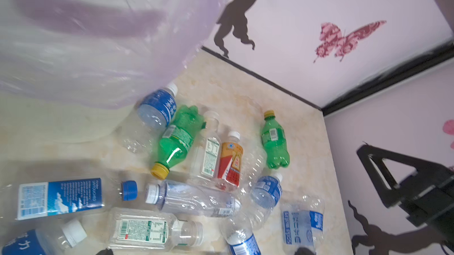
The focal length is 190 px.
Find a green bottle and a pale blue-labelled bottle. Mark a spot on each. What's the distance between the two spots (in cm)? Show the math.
Green bottle: pixel (177, 138), depth ≈ 35.9 cm
Pale blue-labelled bottle: pixel (152, 112), depth ≈ 35.0 cm
Difference in the image plane ≈ 6.2 cm
Depth difference = 35.9 - 35.0 = 0.9 cm
Distance = √(difference in the image plane² + depth difference²) = √(6.2² + 0.9²) = 6.3 cm
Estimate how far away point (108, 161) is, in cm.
34.3
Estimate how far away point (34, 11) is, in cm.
9.7
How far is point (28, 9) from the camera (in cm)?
9.6
